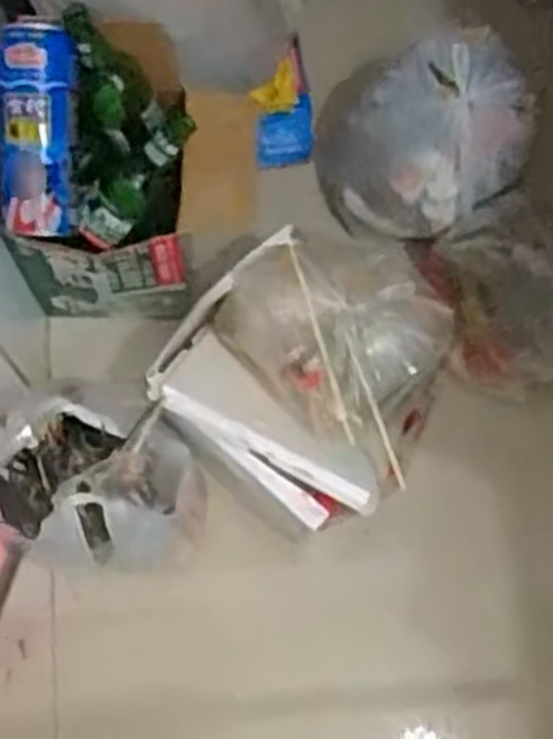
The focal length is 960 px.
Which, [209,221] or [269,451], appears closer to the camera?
[269,451]

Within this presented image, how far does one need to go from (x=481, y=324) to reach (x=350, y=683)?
0.470 metres

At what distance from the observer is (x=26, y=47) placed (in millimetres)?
950

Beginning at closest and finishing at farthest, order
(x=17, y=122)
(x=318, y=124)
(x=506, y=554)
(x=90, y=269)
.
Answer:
(x=17, y=122)
(x=90, y=269)
(x=506, y=554)
(x=318, y=124)

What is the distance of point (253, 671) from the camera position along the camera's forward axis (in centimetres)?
116.9

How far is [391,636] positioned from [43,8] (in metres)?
0.820

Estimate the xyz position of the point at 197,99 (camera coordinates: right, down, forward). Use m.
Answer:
(-0.091, -0.305, 1.118)

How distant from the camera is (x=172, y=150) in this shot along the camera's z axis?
1027 mm

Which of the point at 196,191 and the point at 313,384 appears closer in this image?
the point at 313,384

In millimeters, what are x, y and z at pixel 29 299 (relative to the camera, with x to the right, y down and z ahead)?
(-297, -83, 1149)

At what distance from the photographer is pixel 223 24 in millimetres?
1059

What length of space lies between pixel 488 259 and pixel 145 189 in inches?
15.74

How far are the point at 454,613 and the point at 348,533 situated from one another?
164 millimetres

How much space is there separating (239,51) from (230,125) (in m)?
0.094

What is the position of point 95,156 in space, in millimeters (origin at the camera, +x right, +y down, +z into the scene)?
(-189, -221, 1016)

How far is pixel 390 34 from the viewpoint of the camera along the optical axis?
4.615 feet

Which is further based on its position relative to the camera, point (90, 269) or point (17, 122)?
point (90, 269)

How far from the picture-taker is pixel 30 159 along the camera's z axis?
0.983 meters

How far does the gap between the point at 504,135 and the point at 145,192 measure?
0.462 m

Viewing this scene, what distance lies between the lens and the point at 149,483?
3.260ft

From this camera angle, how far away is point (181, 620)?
3.845 ft

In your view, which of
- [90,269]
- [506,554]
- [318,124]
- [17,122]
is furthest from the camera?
[318,124]

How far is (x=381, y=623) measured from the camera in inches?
47.01
